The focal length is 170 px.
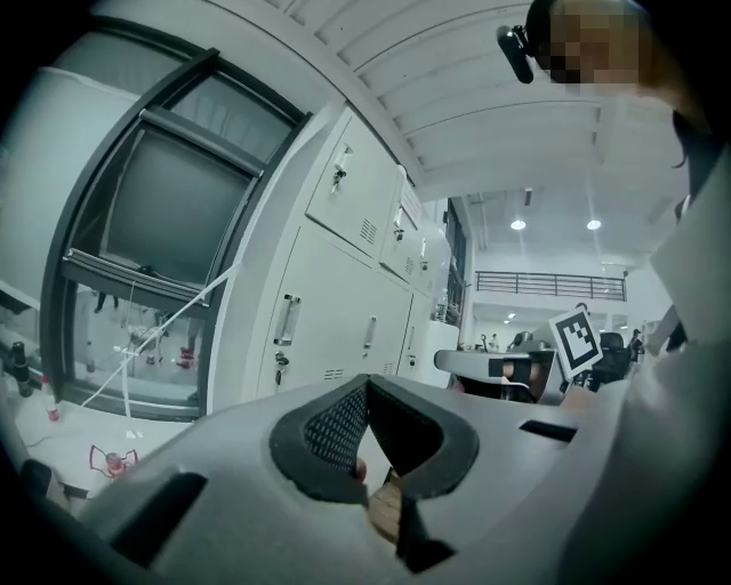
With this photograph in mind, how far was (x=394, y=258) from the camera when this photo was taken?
627mm

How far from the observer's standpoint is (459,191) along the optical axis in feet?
4.973

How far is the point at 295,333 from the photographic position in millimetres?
354

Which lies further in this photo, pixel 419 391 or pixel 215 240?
pixel 215 240

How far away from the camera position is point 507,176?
1.152 meters

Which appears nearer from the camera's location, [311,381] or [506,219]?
[311,381]

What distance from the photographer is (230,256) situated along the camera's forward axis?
0.748m

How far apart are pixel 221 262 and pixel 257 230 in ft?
1.390

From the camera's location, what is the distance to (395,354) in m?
0.693

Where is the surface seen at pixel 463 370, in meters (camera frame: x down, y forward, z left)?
(0.088, 0.163, -0.107)

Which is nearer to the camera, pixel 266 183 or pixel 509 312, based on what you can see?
pixel 266 183

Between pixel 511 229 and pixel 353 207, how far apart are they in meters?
6.324

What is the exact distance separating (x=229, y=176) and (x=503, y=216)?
6224mm

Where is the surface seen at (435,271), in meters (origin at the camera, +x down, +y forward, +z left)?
(-0.114, 1.016, -0.435)

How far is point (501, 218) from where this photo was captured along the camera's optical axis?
4.271m

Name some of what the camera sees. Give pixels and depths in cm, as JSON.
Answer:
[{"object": "locker door", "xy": [332, 307], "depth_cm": 43.1}]

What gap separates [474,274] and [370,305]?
622.1cm

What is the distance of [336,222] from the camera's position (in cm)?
42.0
